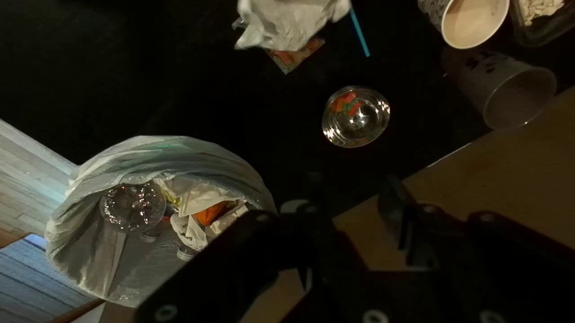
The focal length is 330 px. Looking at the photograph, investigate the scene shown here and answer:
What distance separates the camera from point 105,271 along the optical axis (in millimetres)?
465

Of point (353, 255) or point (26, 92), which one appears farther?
point (26, 92)

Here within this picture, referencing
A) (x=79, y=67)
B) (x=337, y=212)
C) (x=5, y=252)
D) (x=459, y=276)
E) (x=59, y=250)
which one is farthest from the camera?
(x=5, y=252)

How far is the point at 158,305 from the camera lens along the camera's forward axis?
0.264 feet

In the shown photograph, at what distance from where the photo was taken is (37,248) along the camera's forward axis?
1.76 meters

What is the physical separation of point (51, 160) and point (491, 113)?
1.67m

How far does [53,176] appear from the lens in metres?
1.51

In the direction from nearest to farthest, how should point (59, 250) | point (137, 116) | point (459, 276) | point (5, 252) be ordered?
point (459, 276) → point (59, 250) → point (137, 116) → point (5, 252)

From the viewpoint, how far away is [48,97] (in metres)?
0.55

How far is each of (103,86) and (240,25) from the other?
0.834 feet

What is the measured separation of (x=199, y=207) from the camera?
42.8 cm

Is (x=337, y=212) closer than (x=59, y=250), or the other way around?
(x=59, y=250)

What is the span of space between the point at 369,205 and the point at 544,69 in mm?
443

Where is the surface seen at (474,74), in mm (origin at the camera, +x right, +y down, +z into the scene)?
(276, -132, 494)

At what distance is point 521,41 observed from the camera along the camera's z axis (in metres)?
0.53

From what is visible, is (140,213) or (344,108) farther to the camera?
(344,108)

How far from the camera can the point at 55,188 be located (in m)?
1.55

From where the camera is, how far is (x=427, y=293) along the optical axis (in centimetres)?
8.7

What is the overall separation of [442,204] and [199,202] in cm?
50.8

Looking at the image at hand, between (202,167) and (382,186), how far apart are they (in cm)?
52.5

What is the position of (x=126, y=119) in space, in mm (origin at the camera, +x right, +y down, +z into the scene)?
(-293, -78, 590)

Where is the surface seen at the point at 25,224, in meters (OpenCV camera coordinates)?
(-1.336, 0.311, 1.666)

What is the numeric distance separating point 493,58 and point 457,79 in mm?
64
